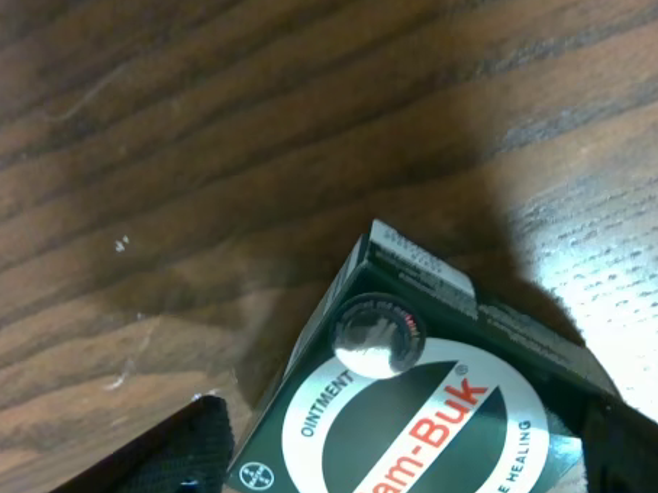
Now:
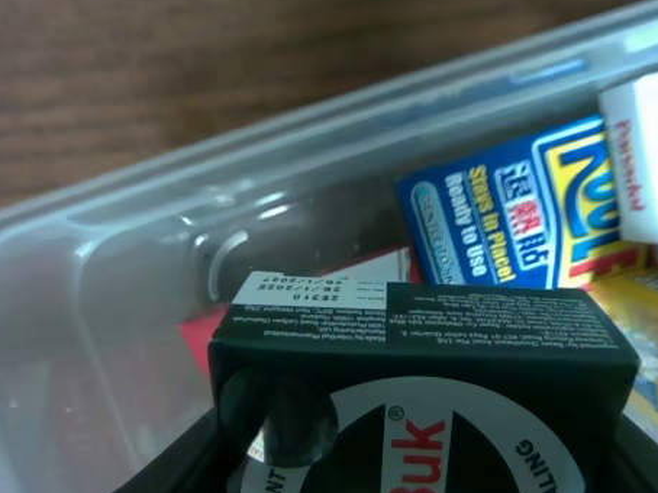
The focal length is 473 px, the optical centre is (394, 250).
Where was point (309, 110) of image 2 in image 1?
out of view
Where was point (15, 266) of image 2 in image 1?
[589, 165]
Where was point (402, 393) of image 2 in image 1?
moved
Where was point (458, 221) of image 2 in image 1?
out of view
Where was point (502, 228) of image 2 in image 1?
out of view
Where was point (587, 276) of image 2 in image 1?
out of view
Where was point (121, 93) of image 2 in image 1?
out of view
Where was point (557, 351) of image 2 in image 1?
on the gripper
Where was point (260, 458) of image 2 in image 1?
moved
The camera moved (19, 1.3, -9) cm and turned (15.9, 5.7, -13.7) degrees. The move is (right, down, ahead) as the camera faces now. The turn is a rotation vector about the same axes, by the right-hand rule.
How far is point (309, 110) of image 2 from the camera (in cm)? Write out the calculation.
In image 1: out of view, so can't triangulate
Depth ~ 19.1 cm
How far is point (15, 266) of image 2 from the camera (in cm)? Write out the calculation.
In image 1: (589, 165)
Lens distortion: small
Without the rotation = (589, 165) rotated by (-15.9, -5.7, 13.7) degrees = (535, 338)
Shift in x = 535 - 15 = 520 px
Pixels from centre = 535 - 394 = 141 px
Depth = (focal length * move right - pixels from centre * move ahead) / shift = (473 * 19 - 141 * (-9)) / 520 = (8987 - (-1269)) / 520 = 10256 / 520 = 19.7 cm
